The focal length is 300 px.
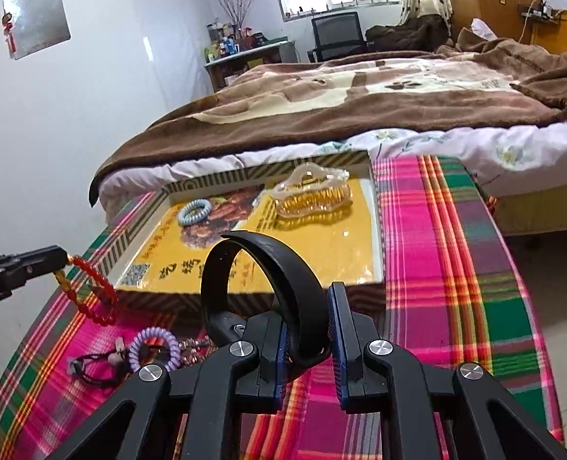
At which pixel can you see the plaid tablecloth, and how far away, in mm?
(444, 279), 217 mm

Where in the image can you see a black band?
(276,274)

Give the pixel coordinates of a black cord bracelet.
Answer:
(93,367)

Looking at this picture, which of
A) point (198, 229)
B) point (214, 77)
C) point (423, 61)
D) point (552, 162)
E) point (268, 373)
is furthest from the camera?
point (214, 77)

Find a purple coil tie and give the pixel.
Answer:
(153, 348)

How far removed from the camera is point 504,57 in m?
0.95

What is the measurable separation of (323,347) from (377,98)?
0.86 meters

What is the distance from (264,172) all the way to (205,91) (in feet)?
7.56

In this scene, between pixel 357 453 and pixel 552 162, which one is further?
pixel 552 162

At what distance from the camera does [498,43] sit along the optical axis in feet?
3.49

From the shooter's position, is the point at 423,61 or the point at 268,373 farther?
the point at 423,61

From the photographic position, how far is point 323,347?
0.10 metres

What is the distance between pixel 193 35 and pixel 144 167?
6.720 ft

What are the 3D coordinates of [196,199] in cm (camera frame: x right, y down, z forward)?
(-13.9, -4.8, 45.8)

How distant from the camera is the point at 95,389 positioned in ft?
0.69

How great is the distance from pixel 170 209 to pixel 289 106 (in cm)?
63.0

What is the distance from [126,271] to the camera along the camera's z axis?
35.0 cm

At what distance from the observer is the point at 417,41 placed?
5.676ft

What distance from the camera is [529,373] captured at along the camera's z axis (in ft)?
0.42

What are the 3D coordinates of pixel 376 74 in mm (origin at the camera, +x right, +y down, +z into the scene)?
(383, -656, 1079)

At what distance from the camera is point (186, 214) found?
41.8 centimetres
